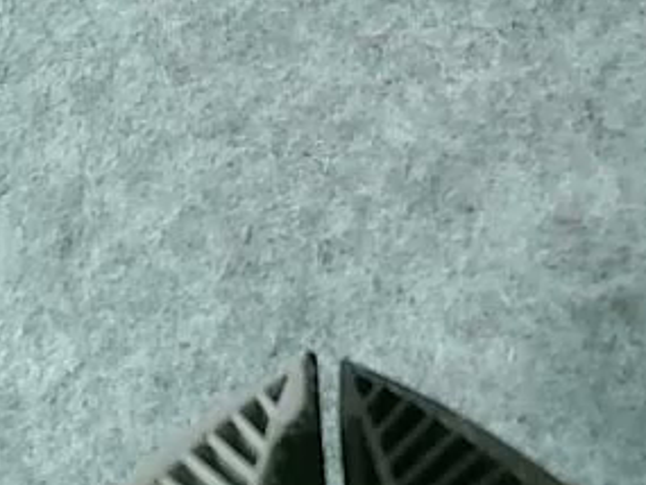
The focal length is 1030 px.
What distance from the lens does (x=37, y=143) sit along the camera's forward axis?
225mm

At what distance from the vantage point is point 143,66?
219mm

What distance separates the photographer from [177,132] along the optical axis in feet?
0.684

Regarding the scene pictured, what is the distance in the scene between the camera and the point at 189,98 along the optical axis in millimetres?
210
